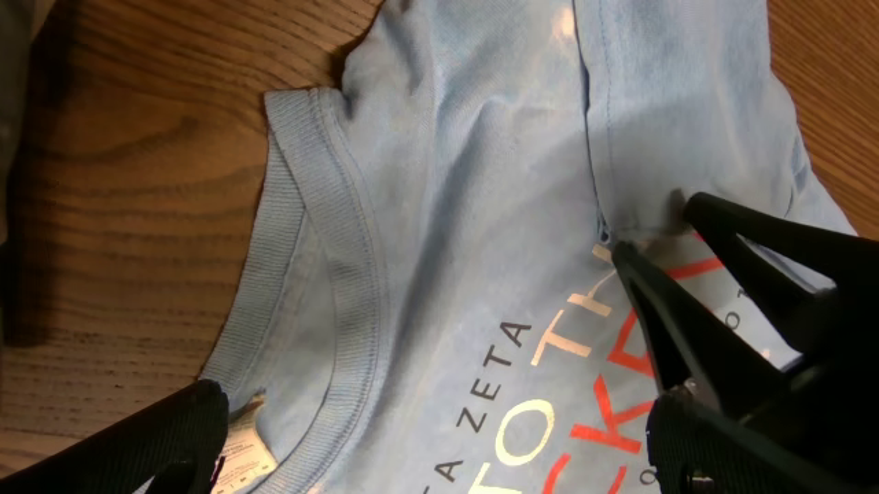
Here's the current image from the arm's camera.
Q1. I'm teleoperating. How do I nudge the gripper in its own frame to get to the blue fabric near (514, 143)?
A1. Go 0.030 m right, 0.031 m up and 0.109 m forward.

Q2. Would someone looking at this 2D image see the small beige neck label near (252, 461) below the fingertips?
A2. Yes.

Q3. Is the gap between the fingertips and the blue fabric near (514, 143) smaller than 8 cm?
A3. No.

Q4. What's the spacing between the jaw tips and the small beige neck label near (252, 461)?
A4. It's 0.121 m.

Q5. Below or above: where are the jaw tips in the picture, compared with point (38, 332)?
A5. The jaw tips appear below point (38, 332) in the picture.

